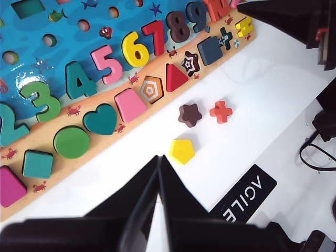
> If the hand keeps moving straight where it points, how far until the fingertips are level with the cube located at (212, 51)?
25.6 centimeters forward.
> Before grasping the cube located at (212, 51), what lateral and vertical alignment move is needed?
5.5 centimeters right and 2.1 centimeters up should do it.
